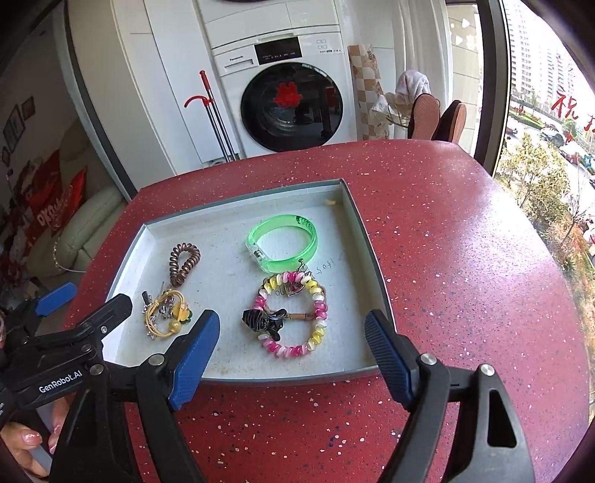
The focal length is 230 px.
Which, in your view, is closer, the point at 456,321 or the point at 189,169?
the point at 456,321

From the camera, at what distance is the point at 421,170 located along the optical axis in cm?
30.4

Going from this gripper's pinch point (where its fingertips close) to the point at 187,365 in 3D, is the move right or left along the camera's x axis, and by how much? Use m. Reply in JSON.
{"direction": "left", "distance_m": 0.040}

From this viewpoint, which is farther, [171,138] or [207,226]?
[171,138]

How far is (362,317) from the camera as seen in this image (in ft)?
0.58

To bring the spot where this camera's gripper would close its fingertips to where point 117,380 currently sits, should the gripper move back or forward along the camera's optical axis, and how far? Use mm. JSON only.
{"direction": "back", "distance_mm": 73}

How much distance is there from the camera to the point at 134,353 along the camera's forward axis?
0.19 metres

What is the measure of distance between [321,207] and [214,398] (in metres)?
0.24

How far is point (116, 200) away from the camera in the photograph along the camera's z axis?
0.90 metres

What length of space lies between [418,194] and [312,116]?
36.32 inches

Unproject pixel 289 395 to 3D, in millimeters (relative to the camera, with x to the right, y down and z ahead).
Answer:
(-1, 107, 149)

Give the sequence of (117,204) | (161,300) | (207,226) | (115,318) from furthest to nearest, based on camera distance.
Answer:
(117,204) → (207,226) → (161,300) → (115,318)

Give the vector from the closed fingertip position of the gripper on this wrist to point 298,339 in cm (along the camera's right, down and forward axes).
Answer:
(0.4, 3.2, 4.6)

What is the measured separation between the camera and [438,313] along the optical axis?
0.17 meters

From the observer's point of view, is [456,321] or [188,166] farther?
[188,166]

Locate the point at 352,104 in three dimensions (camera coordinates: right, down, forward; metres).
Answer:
(0.300, -0.732, 0.923)

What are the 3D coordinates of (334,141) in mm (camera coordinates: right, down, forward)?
(227, -585, 1078)

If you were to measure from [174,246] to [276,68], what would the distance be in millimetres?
962

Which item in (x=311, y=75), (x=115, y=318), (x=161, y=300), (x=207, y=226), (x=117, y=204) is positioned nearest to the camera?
(x=115, y=318)

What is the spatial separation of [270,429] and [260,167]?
1.292 ft

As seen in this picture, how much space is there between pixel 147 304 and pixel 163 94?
1063mm

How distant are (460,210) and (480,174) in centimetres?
13.8

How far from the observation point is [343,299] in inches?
7.52

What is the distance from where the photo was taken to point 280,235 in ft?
0.84

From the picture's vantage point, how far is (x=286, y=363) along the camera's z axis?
164 millimetres

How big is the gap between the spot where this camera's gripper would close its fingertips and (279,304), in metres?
0.07

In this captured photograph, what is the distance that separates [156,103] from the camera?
707mm
